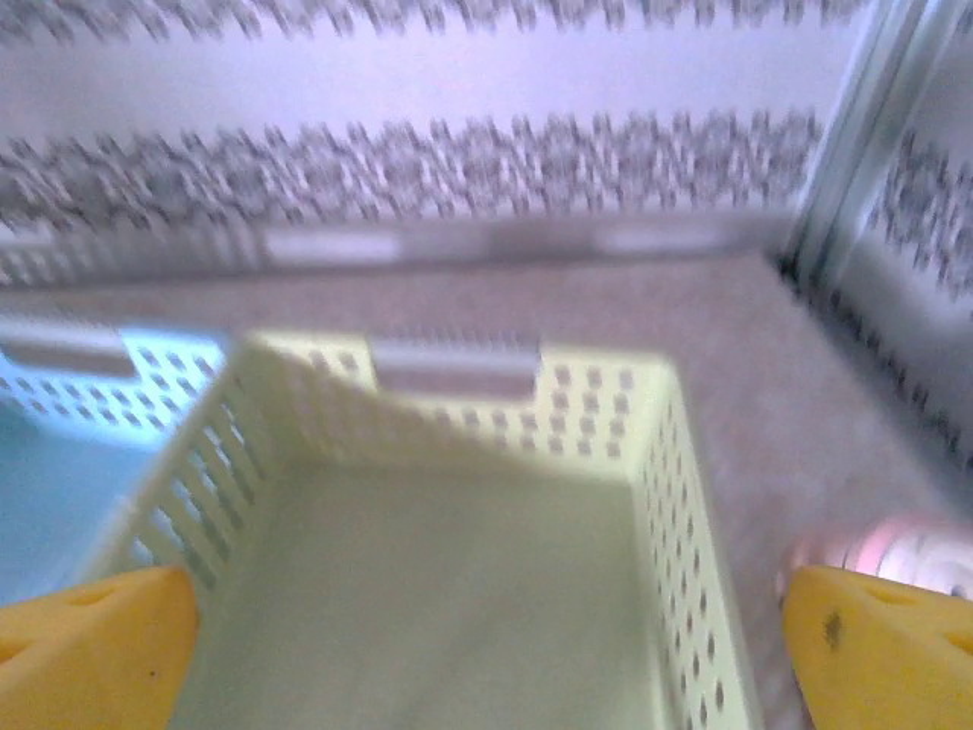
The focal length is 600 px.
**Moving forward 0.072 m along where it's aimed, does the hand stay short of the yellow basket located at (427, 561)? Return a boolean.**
True

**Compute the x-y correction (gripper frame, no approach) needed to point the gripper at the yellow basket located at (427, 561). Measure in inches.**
Left by 1.1 in and down by 5.3 in.

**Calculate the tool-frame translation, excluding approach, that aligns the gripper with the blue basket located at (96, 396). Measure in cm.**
Left by 21.9 cm and down by 8.5 cm.

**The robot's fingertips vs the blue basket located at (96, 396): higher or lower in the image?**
Lower.

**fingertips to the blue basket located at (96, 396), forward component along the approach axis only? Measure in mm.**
Approximately 226 mm.

